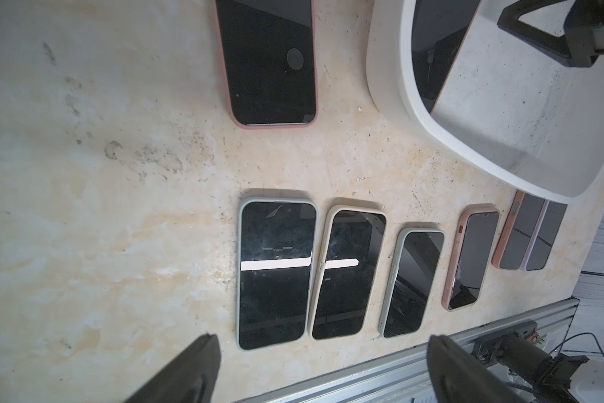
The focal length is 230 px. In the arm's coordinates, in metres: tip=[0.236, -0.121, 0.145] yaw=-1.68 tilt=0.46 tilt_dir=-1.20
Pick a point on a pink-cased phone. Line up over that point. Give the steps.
Pink-cased phone: pixel (217, 31)
Going straight down, the gripper lands at: (260, 236)
Offset right in the image ~ -0.019 m
Offset up in the image ~ 0.150 m
Image right, in the arm's axes = (cos(yaw), sin(yaw)) = (cos(-1.68), sin(-1.68)) = (-0.109, -0.994)
Image up, in the arm's axes = (-sin(yaw), cos(yaw)) = (0.994, -0.109)
Move = offset right * image right + offset up * image up = -0.019 * (-0.109, -0.994) + 0.150 * (0.994, -0.109) = (0.151, 0.003) m
Goal = tip + move = (0.236, -0.121) + (0.151, 0.003) = (0.387, -0.118) m
Distance to move = sqrt(0.151**2 + 0.003**2) = 0.151 m
Lined up before the move (within 0.02 m)? 0.151 >= 0.02, so no
